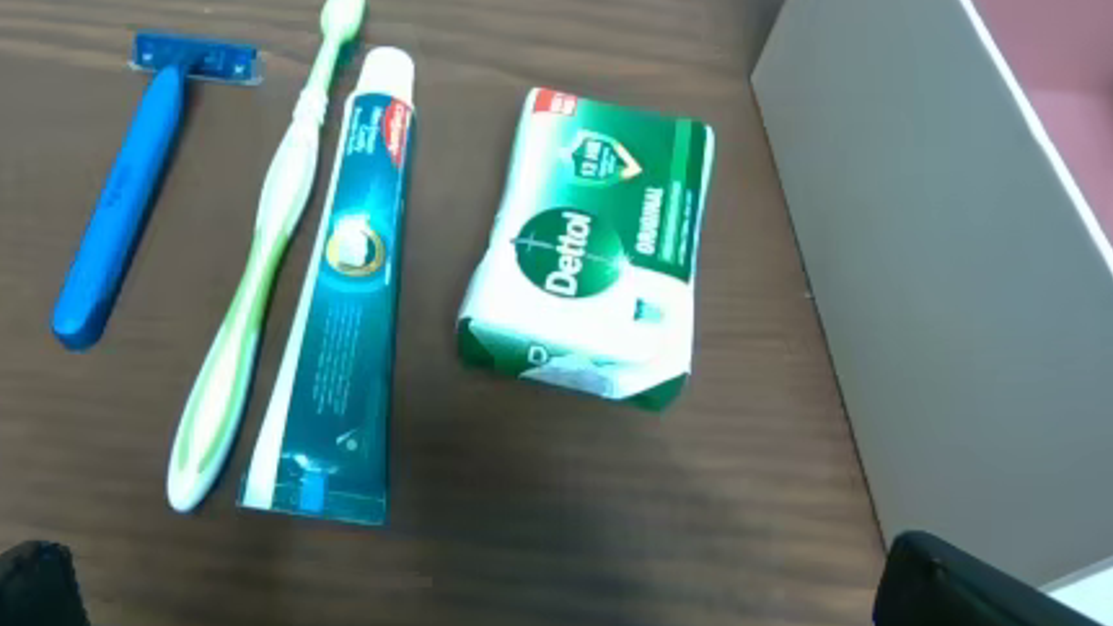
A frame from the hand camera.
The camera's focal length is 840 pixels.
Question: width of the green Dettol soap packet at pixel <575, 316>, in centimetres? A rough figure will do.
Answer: roughly 5 cm

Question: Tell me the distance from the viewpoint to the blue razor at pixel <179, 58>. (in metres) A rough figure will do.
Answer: roughly 0.27 m

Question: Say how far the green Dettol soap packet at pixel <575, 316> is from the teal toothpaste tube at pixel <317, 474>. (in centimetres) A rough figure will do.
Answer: roughly 7 cm

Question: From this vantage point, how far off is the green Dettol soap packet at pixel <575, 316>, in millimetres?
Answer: roughly 202 mm

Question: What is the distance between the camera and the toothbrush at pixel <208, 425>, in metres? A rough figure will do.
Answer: roughly 0.20 m

